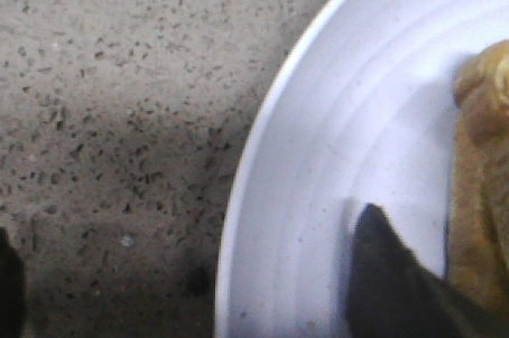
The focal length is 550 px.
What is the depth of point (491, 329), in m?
0.08
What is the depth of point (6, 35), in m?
0.15
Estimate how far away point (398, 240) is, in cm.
10.1
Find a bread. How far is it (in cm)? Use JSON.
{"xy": [505, 90], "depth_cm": 12.8}
